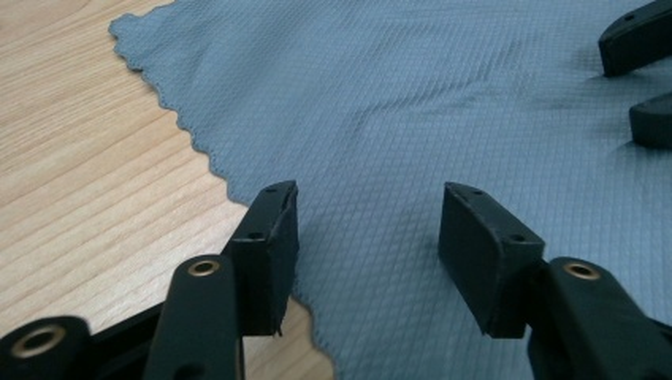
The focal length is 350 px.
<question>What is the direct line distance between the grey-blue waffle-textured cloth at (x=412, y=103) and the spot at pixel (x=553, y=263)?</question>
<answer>9.0 centimetres</answer>
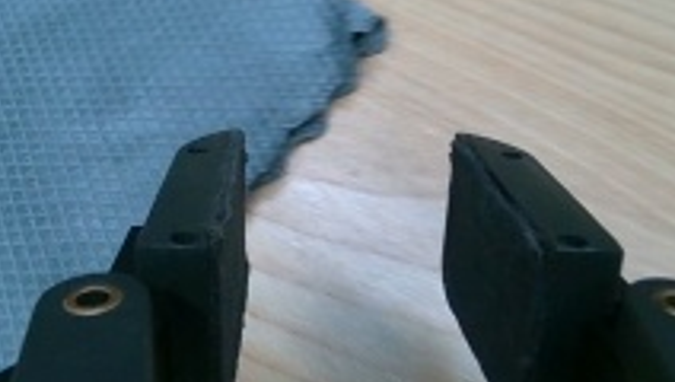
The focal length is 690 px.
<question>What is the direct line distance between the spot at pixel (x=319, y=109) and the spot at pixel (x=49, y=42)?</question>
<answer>7.1 centimetres</answer>
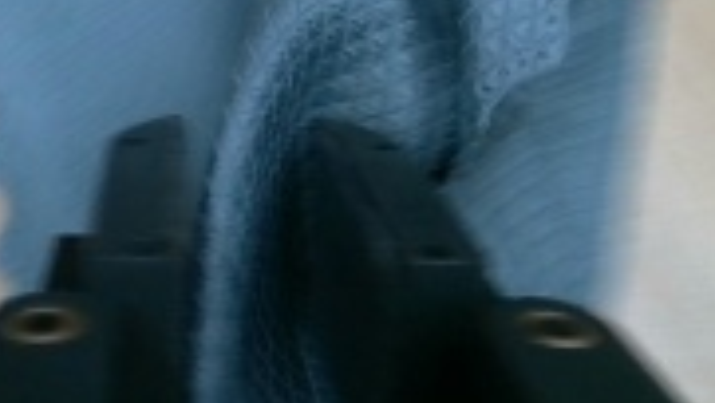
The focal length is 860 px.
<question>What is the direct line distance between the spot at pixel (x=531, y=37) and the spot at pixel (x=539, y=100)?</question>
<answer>1.2 centimetres</answer>
